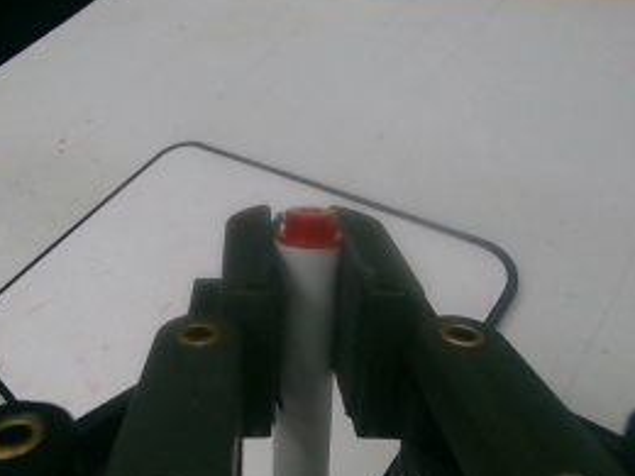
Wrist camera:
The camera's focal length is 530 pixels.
Which one is more distant from the lens: the spot at pixel [470, 379] or the spot at pixel [150, 108]?

The more distant is the spot at pixel [150, 108].

What's the distance to the spot at pixel [433, 399] from the camera position? A rough figure will do.

About 68 mm.

How far into the scene is the spot at pixel [72, 374], counting from the camera? A rough figure will do.

About 207 mm.

